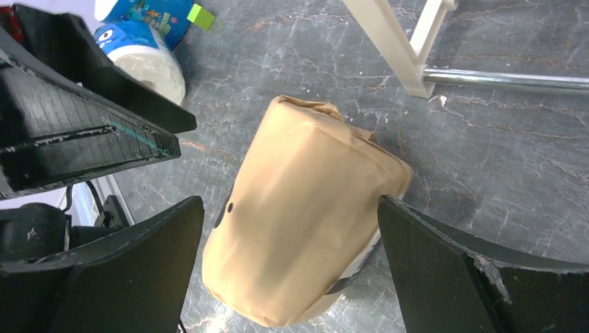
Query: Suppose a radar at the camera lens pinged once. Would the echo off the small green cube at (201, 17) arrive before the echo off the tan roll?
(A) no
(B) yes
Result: A
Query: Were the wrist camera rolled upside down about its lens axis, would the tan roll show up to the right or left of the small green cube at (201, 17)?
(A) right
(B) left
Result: B
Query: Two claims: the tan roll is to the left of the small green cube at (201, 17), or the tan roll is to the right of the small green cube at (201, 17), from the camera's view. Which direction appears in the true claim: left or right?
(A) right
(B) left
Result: A
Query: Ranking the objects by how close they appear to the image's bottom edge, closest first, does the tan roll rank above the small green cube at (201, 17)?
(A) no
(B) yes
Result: B
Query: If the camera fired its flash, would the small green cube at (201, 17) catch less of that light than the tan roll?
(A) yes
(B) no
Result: A
